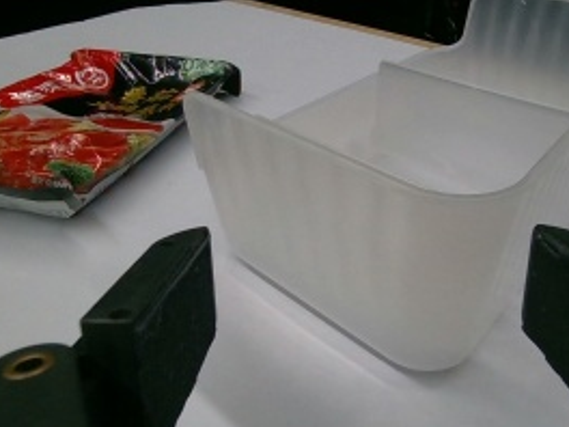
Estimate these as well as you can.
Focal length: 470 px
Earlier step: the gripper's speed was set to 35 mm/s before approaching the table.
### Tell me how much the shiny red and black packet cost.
I can't tell the packet's price from the photo.

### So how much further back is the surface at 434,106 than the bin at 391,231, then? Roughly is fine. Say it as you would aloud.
one hundred thirty-one millimetres

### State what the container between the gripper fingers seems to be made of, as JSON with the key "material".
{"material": "plastic"}

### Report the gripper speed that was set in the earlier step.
The gripper speed was set to 35 mm/s.

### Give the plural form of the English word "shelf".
The plural of "shelf" is "shelves".

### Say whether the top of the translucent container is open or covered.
The top of the translucent container is open.

